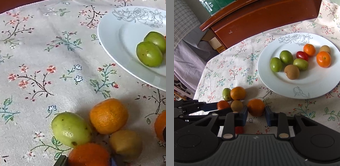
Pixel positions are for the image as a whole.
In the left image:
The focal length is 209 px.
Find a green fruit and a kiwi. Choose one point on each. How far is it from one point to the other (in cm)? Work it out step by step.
Green fruit: pixel (70, 129), depth ~ 16.4 cm
Kiwi: pixel (125, 143), depth ~ 16.2 cm
Gap across the image ~ 4.4 cm
Depth gap = 16.4 - 16.2 = 0.2 cm
Distance = sqrt(gap across the image**2 + depth gap**2) = sqrt(4.4**2 + 0.2**2) = 4.4 cm
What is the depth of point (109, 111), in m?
0.17
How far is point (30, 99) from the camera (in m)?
0.21
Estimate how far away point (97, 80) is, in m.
0.23
